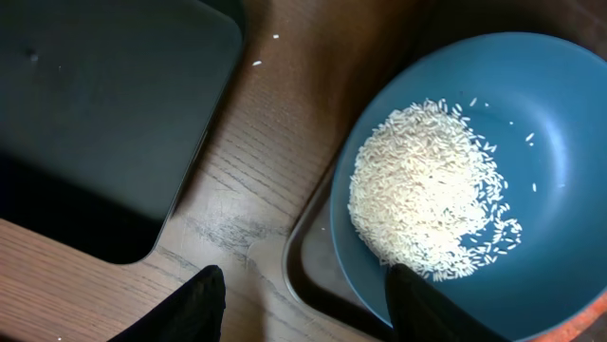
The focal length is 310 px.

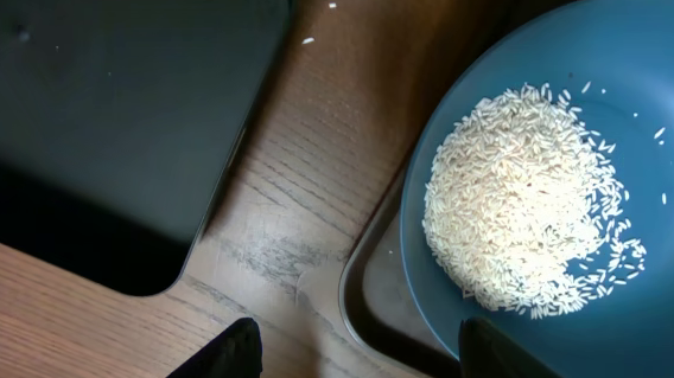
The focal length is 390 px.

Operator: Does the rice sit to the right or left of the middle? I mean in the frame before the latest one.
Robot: right
